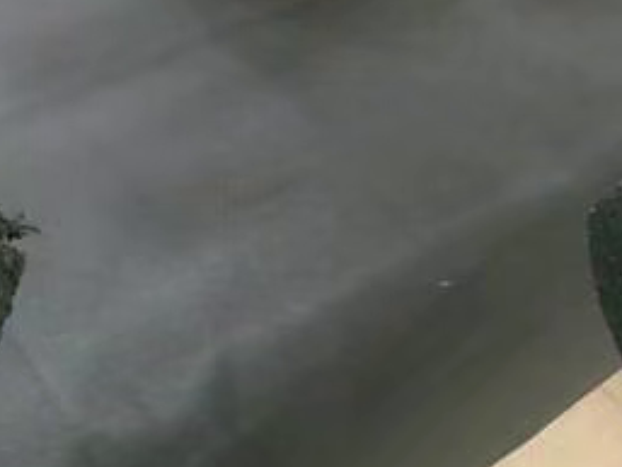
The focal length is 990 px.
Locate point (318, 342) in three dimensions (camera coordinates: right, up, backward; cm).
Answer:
(0.1, -2.0, -18.7)

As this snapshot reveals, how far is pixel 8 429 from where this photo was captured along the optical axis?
0.16m

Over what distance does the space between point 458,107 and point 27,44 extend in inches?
3.79

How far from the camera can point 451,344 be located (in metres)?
0.20

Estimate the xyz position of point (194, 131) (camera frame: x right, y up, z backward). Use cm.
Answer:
(-2.4, 2.1, -20.4)

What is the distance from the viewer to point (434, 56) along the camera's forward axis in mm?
228

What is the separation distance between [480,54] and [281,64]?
0.05 meters

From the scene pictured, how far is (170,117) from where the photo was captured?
0.673 feet

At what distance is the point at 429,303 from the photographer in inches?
7.78

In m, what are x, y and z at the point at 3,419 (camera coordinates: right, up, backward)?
(-0.051, -0.031, -0.164)

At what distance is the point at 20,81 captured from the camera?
0.20 m

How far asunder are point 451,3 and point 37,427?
140 millimetres

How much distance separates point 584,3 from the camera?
248mm

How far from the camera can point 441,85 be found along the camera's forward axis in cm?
22.4

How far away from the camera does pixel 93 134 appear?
0.20m
